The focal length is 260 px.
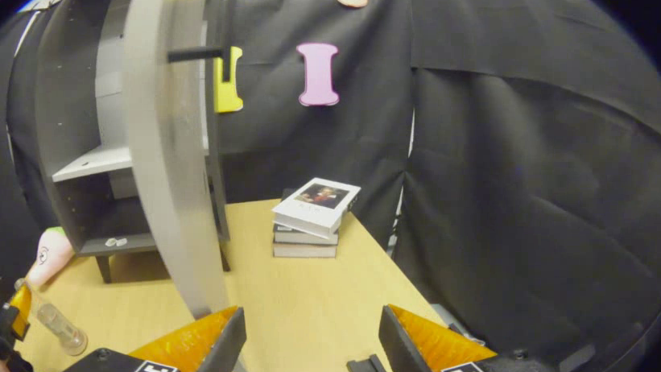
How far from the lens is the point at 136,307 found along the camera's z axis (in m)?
0.378

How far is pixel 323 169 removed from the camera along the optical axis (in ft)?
3.336

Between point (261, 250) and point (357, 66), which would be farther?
point (357, 66)

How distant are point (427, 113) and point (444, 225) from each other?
50.3 cm

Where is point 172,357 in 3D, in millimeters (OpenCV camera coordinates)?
(-64, 78, 67)

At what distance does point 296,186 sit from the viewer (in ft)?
3.289

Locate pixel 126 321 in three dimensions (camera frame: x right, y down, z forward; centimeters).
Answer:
(-42.2, 30.7, 33.3)

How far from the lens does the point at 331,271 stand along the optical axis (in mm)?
575

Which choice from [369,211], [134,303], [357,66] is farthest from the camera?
[369,211]

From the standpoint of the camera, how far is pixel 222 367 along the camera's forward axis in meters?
0.079

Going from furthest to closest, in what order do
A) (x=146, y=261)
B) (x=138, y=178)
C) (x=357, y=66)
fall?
(x=357, y=66) > (x=146, y=261) > (x=138, y=178)

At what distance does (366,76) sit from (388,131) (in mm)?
272

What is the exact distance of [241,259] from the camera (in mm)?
582

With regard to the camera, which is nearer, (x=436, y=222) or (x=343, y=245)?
(x=343, y=245)

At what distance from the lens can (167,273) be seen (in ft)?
1.622

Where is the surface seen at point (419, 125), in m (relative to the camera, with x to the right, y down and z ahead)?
(0.358, -0.284, 0.974)

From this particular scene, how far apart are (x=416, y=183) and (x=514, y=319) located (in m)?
0.746

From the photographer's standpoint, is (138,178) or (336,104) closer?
(138,178)

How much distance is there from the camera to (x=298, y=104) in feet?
2.880

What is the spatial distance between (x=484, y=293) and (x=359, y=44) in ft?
3.785

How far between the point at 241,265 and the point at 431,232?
790 millimetres

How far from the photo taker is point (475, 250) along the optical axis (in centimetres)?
80.6

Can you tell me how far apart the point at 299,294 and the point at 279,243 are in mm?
170
